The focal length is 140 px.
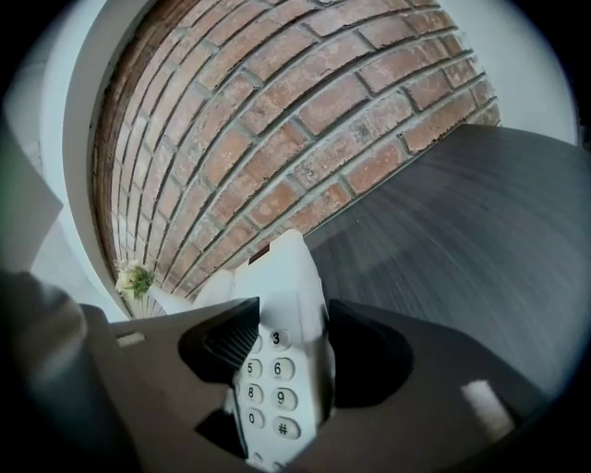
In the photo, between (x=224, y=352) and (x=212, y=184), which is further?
(x=212, y=184)

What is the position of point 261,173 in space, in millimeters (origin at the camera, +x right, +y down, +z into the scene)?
(-55, -102, 220)

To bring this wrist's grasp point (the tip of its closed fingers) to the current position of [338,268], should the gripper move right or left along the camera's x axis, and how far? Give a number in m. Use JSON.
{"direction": "right", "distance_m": 0.058}

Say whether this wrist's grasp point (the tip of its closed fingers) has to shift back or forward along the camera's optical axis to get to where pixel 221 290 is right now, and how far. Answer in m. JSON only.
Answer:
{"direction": "forward", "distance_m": 0.027}

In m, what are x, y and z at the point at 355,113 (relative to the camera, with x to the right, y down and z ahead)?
(0.091, -0.180, 0.159)

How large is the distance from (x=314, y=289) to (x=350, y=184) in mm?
190

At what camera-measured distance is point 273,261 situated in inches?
4.69

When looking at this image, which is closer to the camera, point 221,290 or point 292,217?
point 221,290

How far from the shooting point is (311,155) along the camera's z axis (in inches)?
7.88

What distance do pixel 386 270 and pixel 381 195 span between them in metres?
0.124

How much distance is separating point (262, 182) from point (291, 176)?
0.051 metres

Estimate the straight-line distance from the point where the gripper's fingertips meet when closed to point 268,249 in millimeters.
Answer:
48

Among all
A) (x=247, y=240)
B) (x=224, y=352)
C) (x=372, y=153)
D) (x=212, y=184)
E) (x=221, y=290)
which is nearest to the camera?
(x=224, y=352)

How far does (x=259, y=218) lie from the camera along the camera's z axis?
10.48 inches

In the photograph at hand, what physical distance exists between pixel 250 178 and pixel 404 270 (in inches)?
9.71

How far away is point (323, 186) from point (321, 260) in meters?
0.123

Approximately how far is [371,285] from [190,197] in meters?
0.344

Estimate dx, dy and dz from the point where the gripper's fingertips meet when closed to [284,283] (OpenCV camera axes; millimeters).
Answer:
(0, -15, -3)

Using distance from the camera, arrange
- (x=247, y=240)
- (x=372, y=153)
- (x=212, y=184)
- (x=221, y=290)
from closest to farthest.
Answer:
(x=221, y=290)
(x=372, y=153)
(x=212, y=184)
(x=247, y=240)

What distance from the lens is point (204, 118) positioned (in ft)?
0.561

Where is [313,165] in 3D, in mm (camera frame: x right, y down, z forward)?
(31, -109, 208)

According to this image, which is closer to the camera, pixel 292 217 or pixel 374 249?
pixel 374 249

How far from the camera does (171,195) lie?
0.819 feet

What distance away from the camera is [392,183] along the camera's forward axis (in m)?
0.179

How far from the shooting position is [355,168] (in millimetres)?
203

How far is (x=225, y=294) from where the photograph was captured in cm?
13.2

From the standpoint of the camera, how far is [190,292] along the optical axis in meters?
0.462
